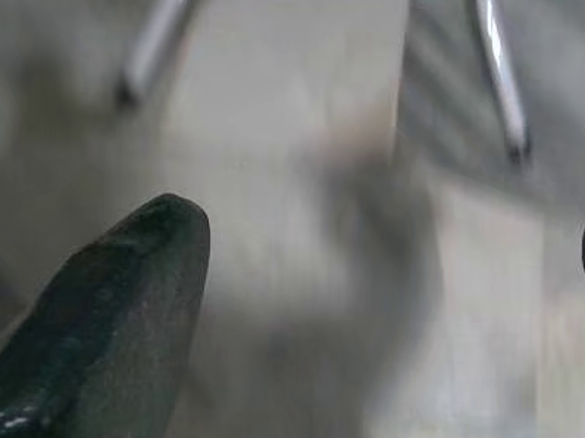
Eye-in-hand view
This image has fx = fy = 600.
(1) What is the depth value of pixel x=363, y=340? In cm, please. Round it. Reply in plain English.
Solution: 65 centimeters.
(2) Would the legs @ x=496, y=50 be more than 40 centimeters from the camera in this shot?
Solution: yes
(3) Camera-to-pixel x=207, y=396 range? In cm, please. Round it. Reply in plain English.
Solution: Looks like 65 centimeters.
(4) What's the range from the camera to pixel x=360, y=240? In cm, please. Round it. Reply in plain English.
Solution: Looks like 68 centimeters.
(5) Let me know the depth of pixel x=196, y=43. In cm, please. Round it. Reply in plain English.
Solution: Close to 81 centimeters.
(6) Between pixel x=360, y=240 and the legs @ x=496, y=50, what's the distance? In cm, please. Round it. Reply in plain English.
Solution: Roughly 27 centimeters in a straight line.
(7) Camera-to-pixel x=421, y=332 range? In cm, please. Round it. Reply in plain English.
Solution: It's about 64 centimeters away.
